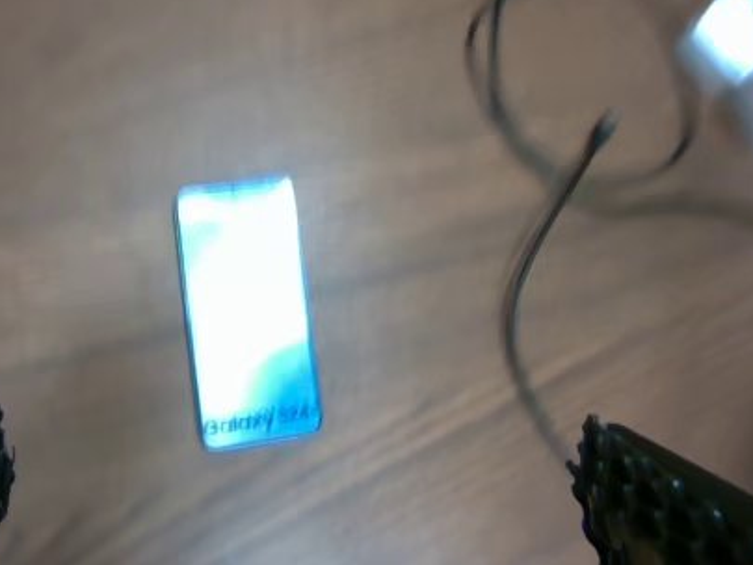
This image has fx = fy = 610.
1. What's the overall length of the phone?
0.164 metres
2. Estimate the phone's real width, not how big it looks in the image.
0.076 metres
